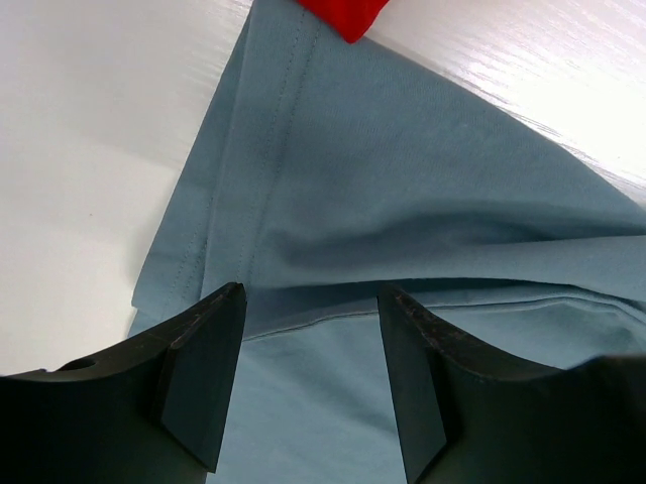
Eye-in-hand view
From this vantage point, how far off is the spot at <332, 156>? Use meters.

About 0.167 meters.

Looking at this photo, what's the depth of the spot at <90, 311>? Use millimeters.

About 225 millimeters.

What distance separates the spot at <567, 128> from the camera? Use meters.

About 0.159 meters.

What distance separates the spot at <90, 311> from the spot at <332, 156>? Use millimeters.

About 167 millimeters.

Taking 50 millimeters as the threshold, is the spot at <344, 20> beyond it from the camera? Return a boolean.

True

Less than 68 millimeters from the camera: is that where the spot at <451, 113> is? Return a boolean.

False

